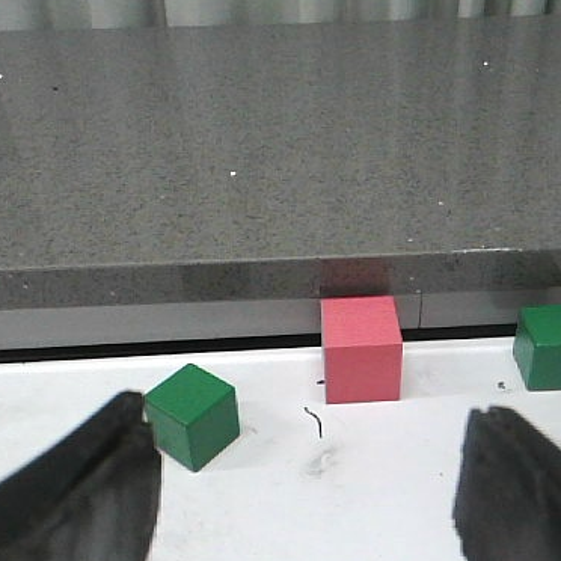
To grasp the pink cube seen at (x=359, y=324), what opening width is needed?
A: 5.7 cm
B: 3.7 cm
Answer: A
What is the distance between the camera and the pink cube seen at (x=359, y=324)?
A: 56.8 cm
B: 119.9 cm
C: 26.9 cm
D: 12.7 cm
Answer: A
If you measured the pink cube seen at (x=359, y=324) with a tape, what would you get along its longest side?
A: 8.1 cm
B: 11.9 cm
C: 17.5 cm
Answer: A
